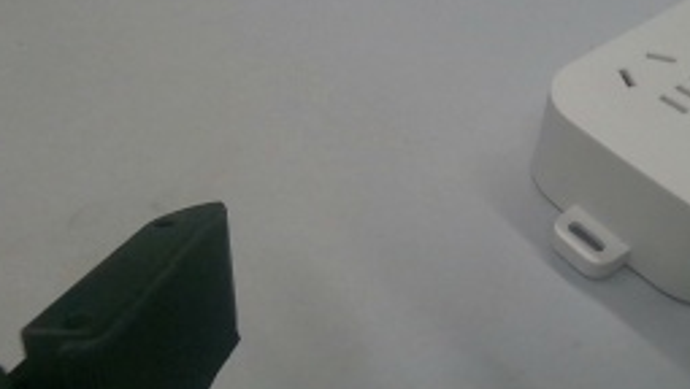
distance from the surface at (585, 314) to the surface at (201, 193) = 112 millimeters
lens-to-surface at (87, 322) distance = 66 millimeters
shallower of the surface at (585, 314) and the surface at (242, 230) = the surface at (585, 314)
